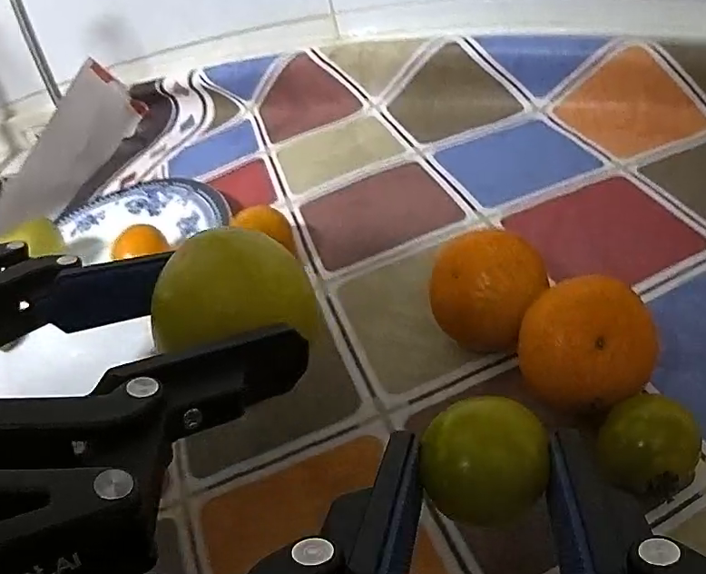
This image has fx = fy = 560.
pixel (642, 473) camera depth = 5.0 inches.
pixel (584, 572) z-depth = 2.8 inches.
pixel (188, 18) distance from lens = 16.4 inches.
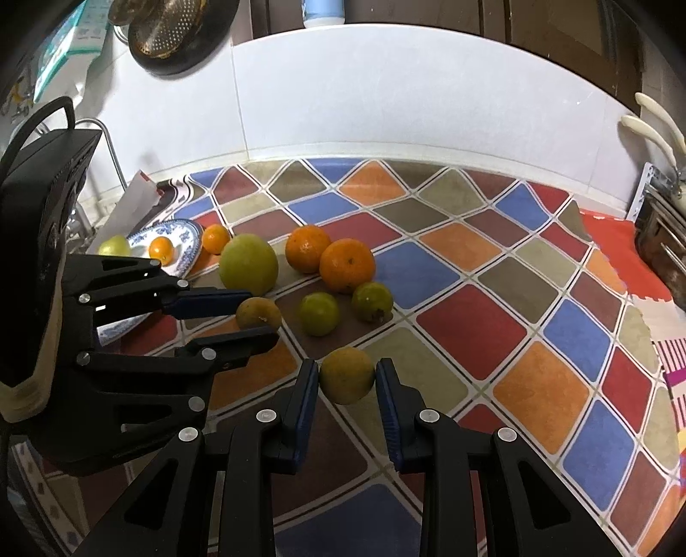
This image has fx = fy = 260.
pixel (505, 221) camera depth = 11.4 inches.
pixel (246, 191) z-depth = 14.7 inches.
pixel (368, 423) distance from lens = 5.4 inches.
